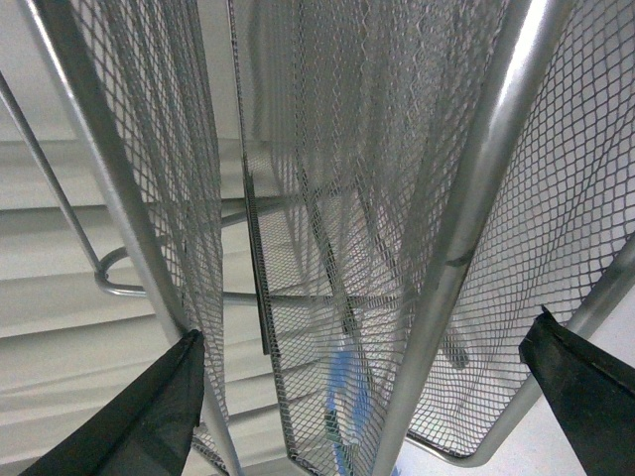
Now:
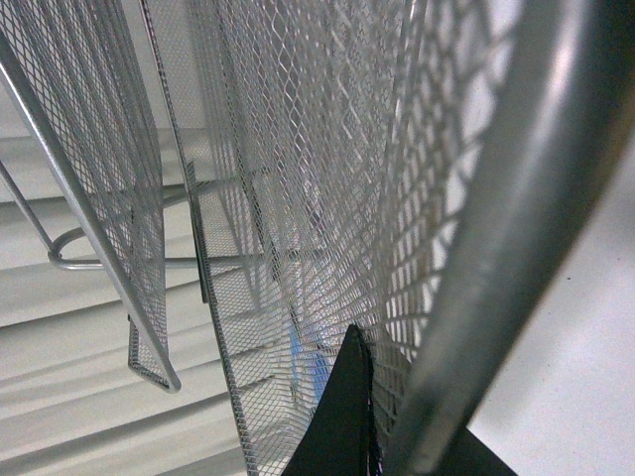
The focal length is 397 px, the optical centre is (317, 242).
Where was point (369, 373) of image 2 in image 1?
on the gripper
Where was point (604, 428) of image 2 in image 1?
out of view
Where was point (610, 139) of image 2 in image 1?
out of view
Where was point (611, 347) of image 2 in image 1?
out of view
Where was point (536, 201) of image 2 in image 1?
out of view
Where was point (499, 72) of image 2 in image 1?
out of view
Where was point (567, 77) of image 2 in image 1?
out of view
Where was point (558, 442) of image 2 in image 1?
out of view
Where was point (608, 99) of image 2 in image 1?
out of view
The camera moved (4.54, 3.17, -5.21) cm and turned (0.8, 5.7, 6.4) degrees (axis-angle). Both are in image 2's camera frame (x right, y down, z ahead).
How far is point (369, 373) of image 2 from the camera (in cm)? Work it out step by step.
Same point in image 1: it moves with the camera, so can't triangulate
Estimated depth: about 8.1 cm
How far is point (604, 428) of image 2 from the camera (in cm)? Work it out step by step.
Same point in image 1: out of view, so can't triangulate
Estimated depth: about 13.5 cm
